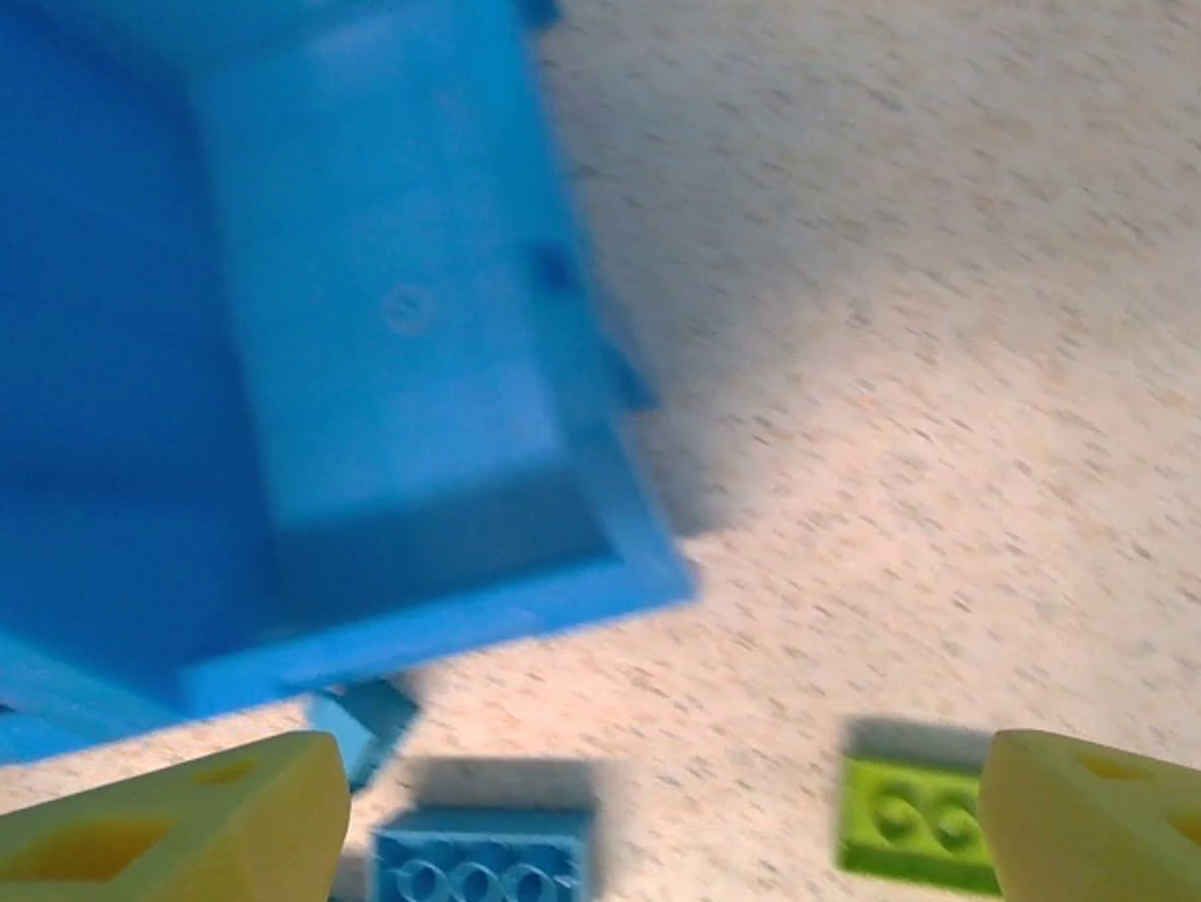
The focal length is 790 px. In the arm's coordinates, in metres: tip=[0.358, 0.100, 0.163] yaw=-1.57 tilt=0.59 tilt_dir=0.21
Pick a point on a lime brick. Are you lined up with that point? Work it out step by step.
Lime brick: pixel (920, 824)
Going straight down, the gripper lands at: (730, 648)
Error right in the picture ≈ 0.053 m
Error up in the picture ≈ -0.049 m
Picture right, in the arm's axes = (cos(yaw), sin(yaw)) = (cos(-1.57), sin(-1.57)) = (0.001, -1.000)
Picture up, in the arm's axes = (-sin(yaw), cos(yaw)) = (1.000, 0.001)
Move = error right × picture right + error up × picture up = 0.053 × (0.001, -1.000) + (-0.049) × (1.000, 0.001) = (-0.049, -0.053) m
Goal = tip + move = (0.358, 0.100) + (-0.049, -0.053) = (0.309, 0.047) m
Distance to move = √((-0.049)² + (-0.053)²) = 0.072 m
Lined up (within 0.02 m)? 0.072 ≥ 0.02, so no
